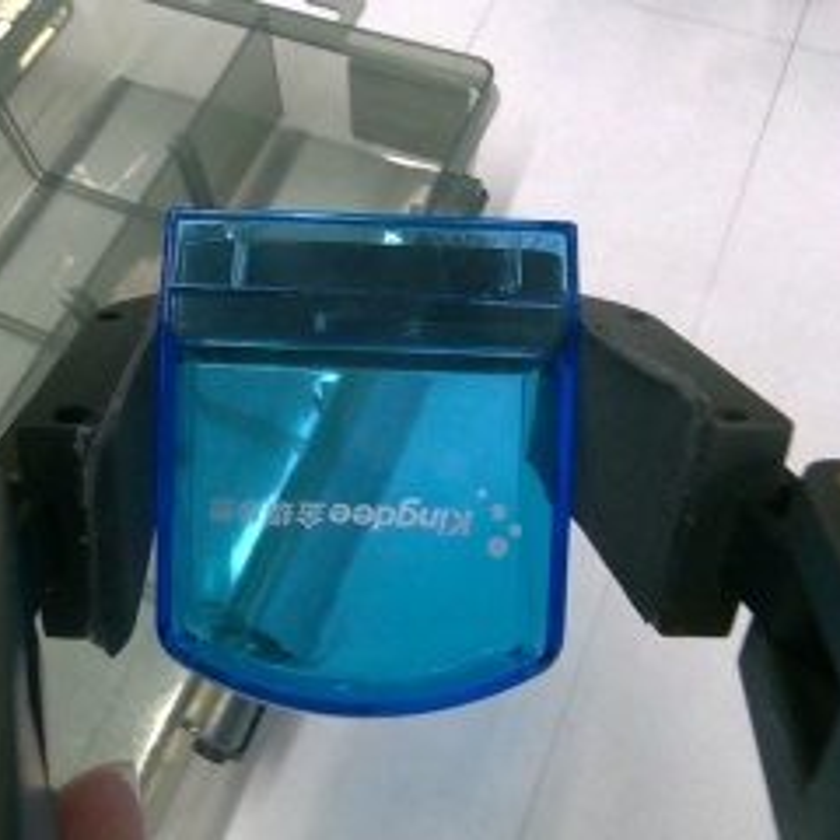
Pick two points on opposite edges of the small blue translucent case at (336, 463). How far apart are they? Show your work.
Physical span ≈ 4.6 cm
Endpoints: (159, 459), (568, 469)
Span in pixels = √((568 - 159)² + (469 - 459)²) = 409 px
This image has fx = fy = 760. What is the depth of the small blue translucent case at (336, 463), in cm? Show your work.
Depth = focal length × physical span / span in pixels = 760 × 4.6 / 409 = 8.5 cm
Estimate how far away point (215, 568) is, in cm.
8.3
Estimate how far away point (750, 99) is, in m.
0.227
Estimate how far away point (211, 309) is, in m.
0.085
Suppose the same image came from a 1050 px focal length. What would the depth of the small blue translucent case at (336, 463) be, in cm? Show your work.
Depth = focal length × physical span / span in pixels = 1050 × 4.6 / 409 = 11.8 cm
